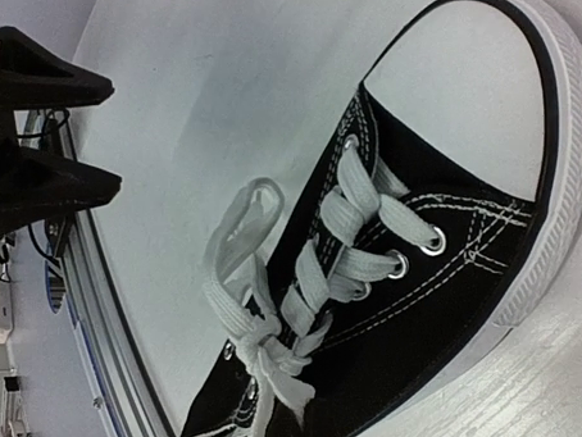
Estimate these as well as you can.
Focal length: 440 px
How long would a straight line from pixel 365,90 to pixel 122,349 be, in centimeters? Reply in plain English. The estimated distance from pixel 122,349 to pixel 365,90 is 28.9 centimeters.
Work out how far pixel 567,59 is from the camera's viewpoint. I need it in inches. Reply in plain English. The distance between the lens and pixel 567,59 is 3.8 inches.
